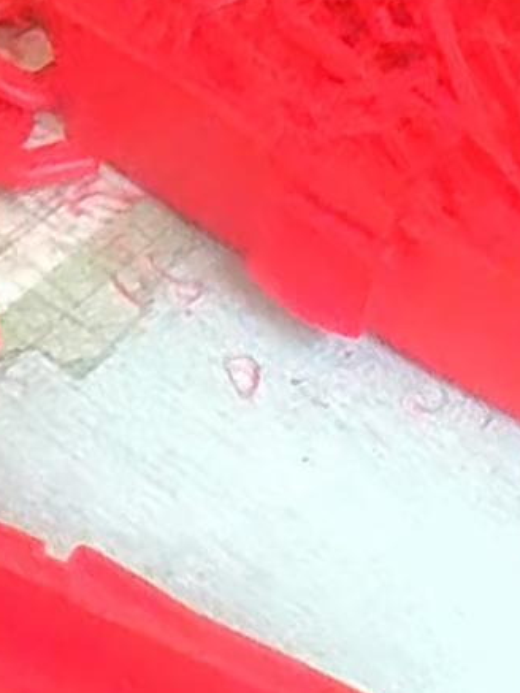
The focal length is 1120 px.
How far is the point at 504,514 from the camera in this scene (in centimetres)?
44.1

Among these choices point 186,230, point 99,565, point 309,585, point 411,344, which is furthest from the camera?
point 186,230

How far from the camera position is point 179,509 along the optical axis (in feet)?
1.43

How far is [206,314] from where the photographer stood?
49.3 centimetres

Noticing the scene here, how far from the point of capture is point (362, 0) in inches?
22.71

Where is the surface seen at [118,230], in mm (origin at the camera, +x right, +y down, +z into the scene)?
(-64, -51, 519)

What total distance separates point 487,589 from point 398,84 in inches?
9.89

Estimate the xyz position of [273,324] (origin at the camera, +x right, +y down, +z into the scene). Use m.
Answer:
(0.006, -0.009, 0.492)

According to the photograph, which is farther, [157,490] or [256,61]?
[256,61]

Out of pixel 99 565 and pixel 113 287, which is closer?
pixel 99 565

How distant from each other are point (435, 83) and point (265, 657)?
32.2cm

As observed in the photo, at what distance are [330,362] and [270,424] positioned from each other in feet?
0.14

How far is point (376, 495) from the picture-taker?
1.457ft

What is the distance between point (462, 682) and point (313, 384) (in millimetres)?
142

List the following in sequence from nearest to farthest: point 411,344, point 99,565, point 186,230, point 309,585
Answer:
point 99,565 < point 309,585 < point 411,344 < point 186,230

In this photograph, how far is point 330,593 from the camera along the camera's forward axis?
16.39 inches

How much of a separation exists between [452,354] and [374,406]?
39 mm

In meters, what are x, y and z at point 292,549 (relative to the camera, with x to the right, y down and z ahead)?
(0.013, 0.078, 0.427)

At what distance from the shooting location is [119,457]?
44.8 centimetres

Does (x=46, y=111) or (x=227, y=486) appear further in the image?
(x=46, y=111)

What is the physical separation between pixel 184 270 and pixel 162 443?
0.09m

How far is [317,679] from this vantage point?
0.32 meters

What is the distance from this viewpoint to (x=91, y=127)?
1.756ft
